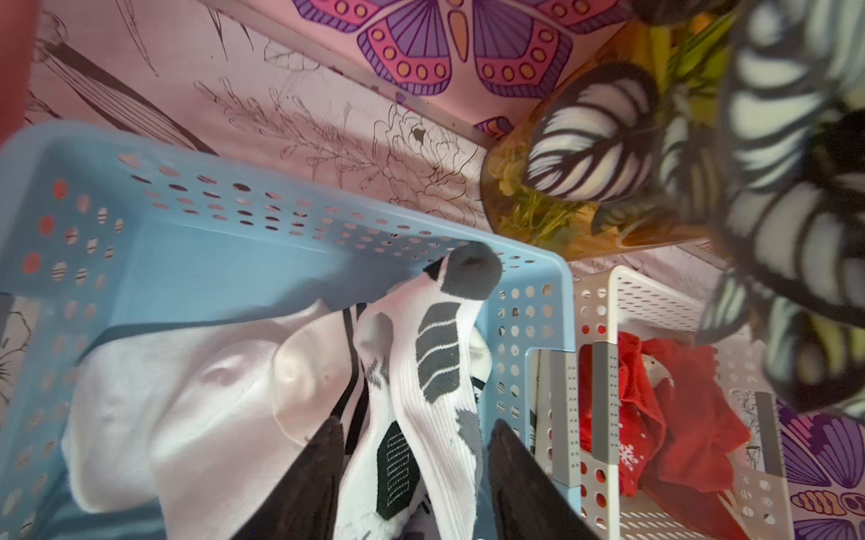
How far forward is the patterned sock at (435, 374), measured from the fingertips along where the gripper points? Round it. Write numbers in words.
three inches
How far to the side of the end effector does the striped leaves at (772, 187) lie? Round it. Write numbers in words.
right four inches
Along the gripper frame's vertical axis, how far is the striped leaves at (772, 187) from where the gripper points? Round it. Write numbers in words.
up three inches
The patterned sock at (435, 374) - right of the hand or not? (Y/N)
Y
